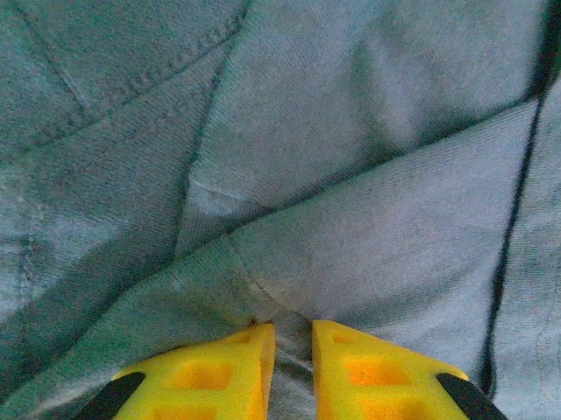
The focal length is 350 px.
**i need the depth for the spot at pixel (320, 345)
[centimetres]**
7.5 centimetres

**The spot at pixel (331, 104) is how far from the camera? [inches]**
3.0 inches

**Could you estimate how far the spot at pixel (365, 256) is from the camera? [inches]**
3.5 inches

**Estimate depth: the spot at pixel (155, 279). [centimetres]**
7.3 centimetres

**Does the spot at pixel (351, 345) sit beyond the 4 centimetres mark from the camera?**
yes

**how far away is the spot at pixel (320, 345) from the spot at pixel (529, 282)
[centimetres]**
8.0 centimetres

